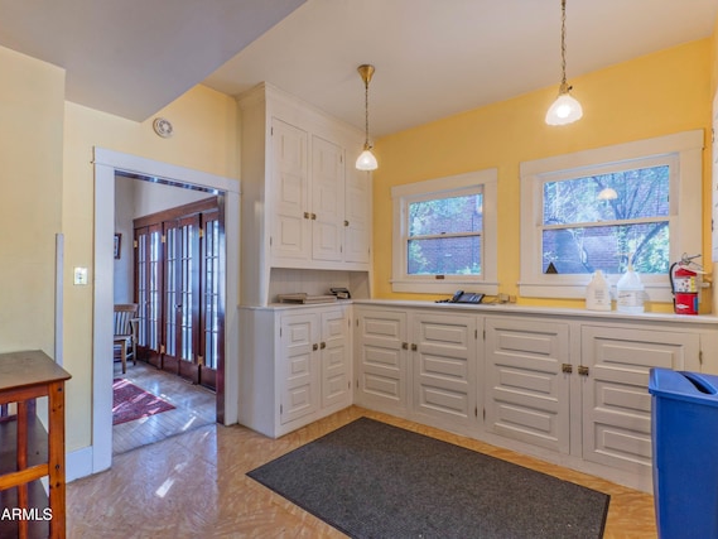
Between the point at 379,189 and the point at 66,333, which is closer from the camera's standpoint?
the point at 66,333

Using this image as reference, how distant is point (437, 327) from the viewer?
305 cm

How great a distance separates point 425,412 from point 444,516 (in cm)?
119

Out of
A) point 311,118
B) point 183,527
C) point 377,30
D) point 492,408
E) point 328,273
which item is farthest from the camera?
point 328,273

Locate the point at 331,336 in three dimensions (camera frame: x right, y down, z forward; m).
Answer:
(-0.26, 0.62, 3.37)

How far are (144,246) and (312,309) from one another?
12.0ft

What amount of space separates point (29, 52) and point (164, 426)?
2737 mm

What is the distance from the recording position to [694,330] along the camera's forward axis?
2.03 meters

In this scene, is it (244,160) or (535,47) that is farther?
(244,160)

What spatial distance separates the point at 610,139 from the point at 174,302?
4.95 m

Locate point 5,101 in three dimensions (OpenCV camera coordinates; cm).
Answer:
(-172, -82, 180)

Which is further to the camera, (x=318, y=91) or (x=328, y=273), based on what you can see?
(x=328, y=273)

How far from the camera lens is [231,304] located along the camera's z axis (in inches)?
124

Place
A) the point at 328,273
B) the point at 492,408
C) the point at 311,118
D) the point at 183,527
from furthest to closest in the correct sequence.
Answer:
the point at 328,273 → the point at 311,118 → the point at 492,408 → the point at 183,527

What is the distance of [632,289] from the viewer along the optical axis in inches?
95.2

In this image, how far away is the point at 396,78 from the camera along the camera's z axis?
282 cm

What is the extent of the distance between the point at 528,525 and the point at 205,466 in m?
2.00

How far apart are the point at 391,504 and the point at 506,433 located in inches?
44.5

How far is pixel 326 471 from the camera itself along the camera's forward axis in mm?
2374

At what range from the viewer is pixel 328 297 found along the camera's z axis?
3.40 meters

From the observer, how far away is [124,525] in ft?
6.14

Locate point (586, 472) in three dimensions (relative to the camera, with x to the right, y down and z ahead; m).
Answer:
(1.49, 1.33, 2.34)

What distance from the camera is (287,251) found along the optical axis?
3.15m
